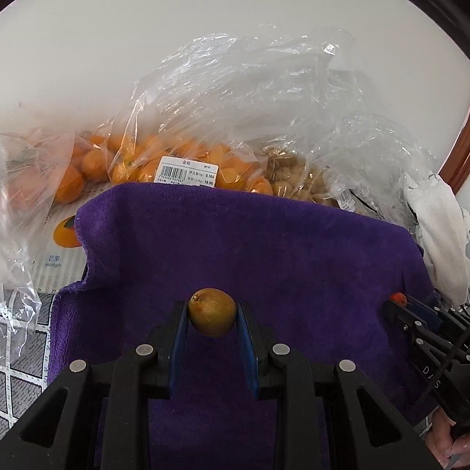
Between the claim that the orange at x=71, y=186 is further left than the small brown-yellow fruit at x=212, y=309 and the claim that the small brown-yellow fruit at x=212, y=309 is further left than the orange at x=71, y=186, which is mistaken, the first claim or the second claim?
The second claim.
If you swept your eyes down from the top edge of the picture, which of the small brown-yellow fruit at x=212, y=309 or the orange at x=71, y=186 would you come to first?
The orange.
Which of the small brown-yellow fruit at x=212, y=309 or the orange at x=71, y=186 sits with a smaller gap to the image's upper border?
The orange.
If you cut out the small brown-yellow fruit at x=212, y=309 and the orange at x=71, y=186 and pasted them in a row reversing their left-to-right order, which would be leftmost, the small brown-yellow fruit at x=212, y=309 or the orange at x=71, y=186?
The small brown-yellow fruit.
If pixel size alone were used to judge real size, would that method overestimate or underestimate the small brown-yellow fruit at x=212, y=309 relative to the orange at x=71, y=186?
Overestimate.
